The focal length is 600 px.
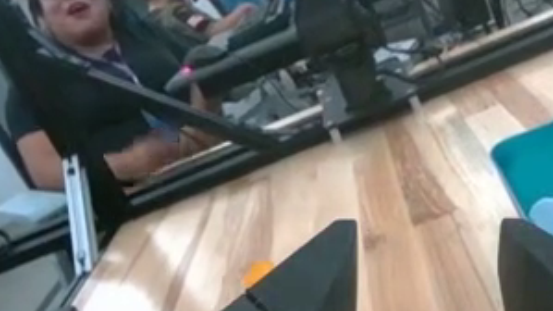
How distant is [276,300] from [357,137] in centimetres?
66.0

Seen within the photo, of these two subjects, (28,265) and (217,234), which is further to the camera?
(28,265)

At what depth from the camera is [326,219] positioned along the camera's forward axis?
56.6cm

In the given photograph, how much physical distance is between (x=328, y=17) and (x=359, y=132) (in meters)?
0.14

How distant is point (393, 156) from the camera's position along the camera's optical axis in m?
0.62

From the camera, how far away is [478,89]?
68.9 centimetres

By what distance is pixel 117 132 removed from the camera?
823mm

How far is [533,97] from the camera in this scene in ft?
1.98

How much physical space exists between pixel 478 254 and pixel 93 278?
1.456ft

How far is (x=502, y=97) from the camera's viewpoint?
2.093 feet

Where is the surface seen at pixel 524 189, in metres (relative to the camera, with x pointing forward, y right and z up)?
(0.400, 0.173, -0.024)

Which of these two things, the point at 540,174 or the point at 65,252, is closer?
the point at 540,174

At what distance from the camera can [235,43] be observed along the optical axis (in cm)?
141.3

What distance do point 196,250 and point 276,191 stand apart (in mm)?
110

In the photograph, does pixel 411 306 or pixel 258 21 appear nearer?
pixel 411 306

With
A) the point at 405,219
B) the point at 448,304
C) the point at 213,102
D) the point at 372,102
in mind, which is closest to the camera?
the point at 448,304

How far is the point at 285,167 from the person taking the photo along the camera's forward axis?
74.0 centimetres

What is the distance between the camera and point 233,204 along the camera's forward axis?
709mm

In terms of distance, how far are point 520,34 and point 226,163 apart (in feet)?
1.40

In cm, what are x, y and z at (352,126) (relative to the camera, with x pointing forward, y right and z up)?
(74.8, 9.6, 3.6)

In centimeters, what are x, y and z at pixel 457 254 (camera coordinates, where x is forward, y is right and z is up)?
(42.2, 13.1, -7.2)

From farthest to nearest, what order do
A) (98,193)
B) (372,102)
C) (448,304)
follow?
(98,193)
(372,102)
(448,304)

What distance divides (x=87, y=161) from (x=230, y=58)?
56.6 centimetres
